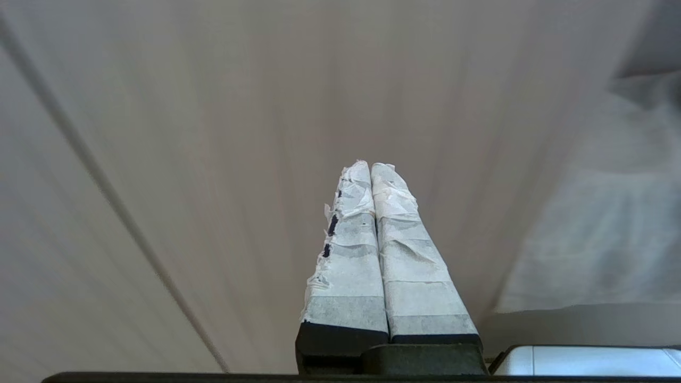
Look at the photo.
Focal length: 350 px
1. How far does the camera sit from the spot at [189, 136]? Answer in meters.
0.273 meters
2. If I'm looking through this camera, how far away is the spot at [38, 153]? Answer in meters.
0.277 meters
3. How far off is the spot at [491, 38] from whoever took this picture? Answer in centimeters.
23.3 centimeters
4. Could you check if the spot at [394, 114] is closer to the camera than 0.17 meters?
no
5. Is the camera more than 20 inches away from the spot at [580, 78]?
no
